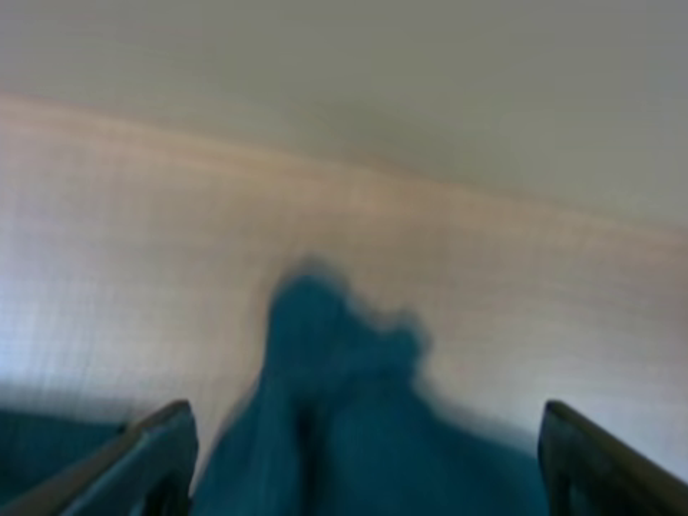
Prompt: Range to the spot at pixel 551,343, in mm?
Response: It's 332 mm away.

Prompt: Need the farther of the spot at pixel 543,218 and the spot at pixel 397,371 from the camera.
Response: The spot at pixel 543,218 sits farther back.

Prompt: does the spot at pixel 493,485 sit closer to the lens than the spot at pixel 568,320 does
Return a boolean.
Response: true

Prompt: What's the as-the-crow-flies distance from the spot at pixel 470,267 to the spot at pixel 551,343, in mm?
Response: They're about 81 mm apart.

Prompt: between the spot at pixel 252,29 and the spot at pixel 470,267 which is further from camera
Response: I'd go with the spot at pixel 470,267.

